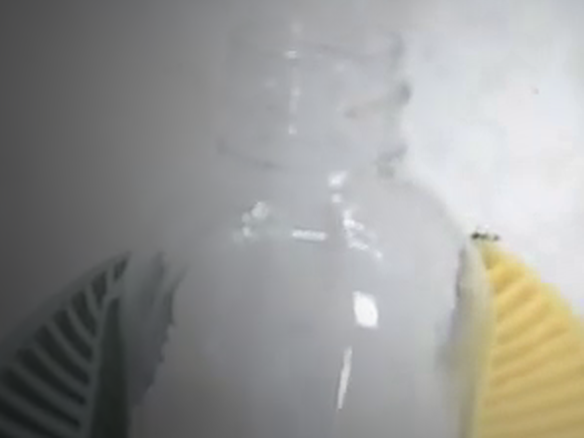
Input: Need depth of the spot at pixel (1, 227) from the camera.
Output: 195 mm
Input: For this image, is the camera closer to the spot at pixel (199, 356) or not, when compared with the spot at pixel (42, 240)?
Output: yes
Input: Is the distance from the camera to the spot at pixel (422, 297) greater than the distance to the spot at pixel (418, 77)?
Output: no
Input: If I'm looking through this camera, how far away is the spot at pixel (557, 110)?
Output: 189 mm
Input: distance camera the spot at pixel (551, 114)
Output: 189 mm
